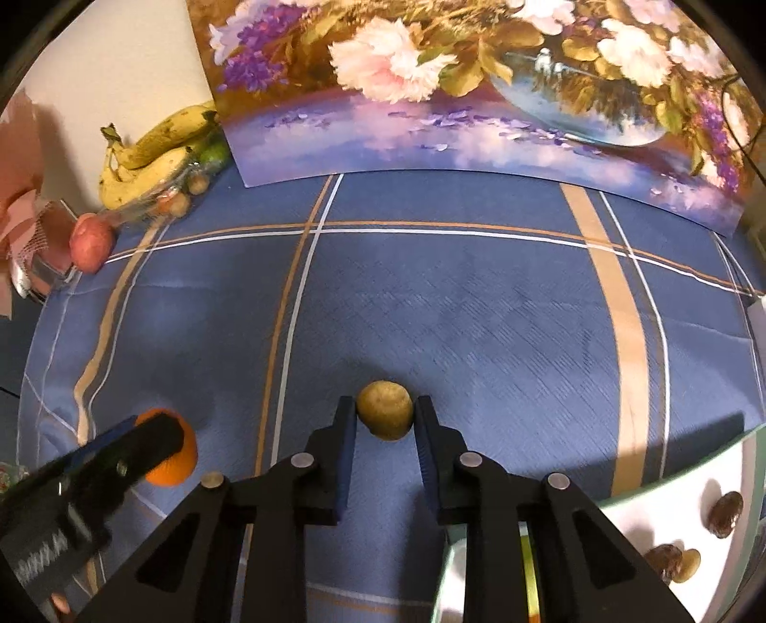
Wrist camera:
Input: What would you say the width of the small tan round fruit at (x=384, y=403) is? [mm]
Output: 25
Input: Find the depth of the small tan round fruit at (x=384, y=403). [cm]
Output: 11.2
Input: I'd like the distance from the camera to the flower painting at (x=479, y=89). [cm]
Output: 14.9
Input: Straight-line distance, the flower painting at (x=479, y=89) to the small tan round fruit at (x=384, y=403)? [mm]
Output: 214
